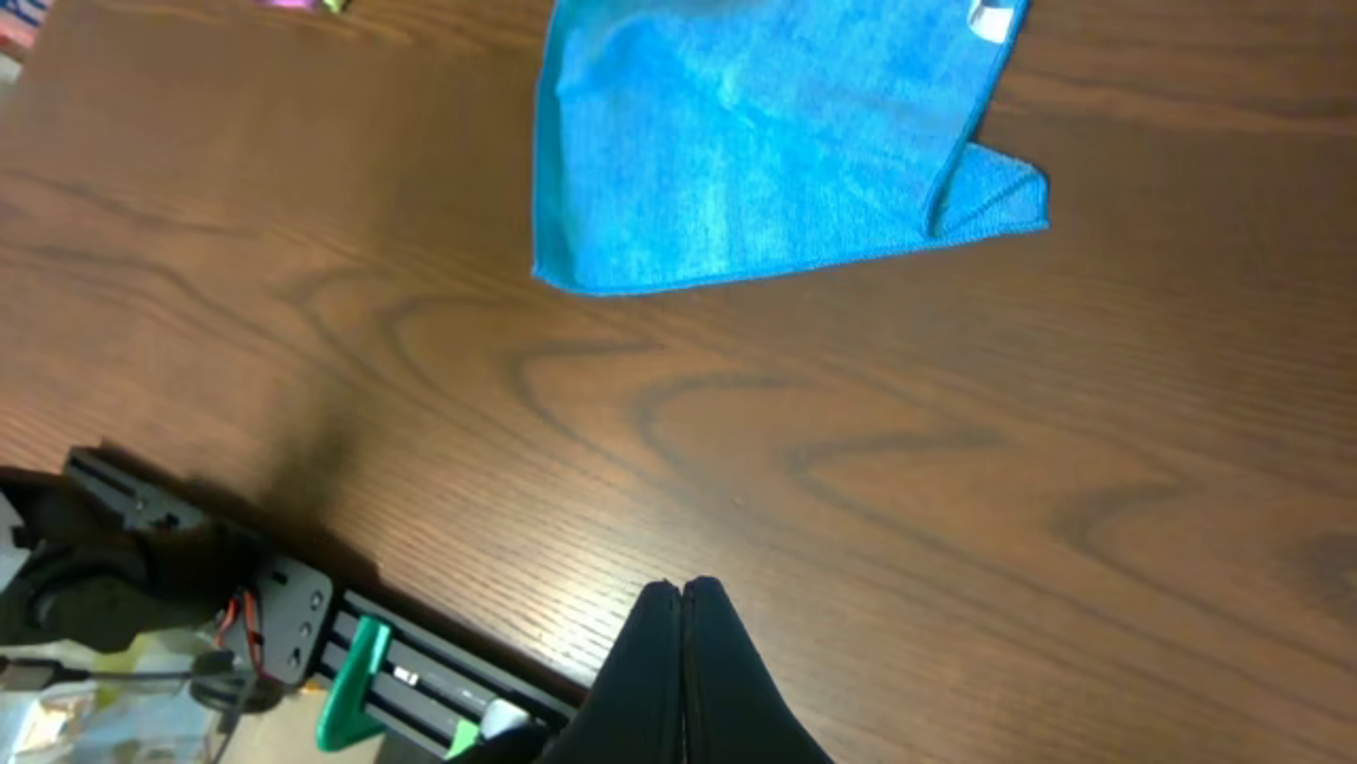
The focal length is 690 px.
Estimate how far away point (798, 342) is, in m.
0.393
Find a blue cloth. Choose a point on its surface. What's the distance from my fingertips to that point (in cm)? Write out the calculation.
Where the fingertips would meet: pixel (670, 632), depth ≈ 9.5 cm
Blue cloth: pixel (755, 124), depth ≈ 42.5 cm
Forward = object depth - fingertip depth = 42.5 - 9.5 = 33.0 cm
Right of the fingertips ≈ 5.2 cm
Down from the fingertips ≈ -19.2 cm
Distance = √(forward² + right² + down²) = √(33.0² + 5.2² + (-19.2)²) = 38.5 cm
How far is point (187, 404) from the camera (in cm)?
54.0
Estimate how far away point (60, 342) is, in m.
0.606
